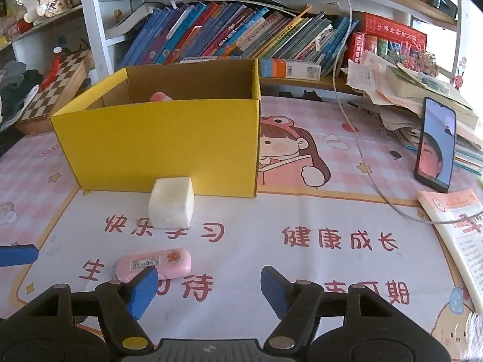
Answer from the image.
Operator: need width of the white block
A. 19 cm
B. 5 cm
C. 9 cm
Robot: B.
Operator: Which is closest to the camera between the yellow cardboard box and the bookshelf?
A. the bookshelf
B. the yellow cardboard box
Robot: B.
Operator: Estimate the true distance between the white block @ (x=171, y=203) and the bookshelf @ (x=233, y=30).
A. 25 cm
B. 51 cm
Robot: B.
